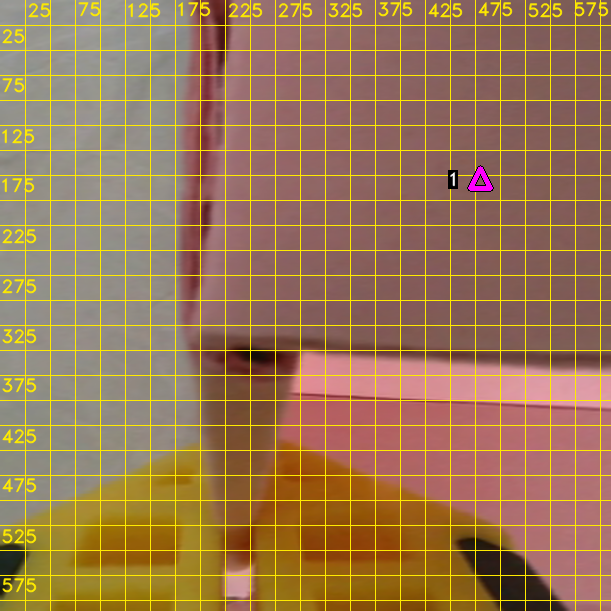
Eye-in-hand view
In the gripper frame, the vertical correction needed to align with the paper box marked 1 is 5.6 cm up.
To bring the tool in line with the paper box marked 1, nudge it right.
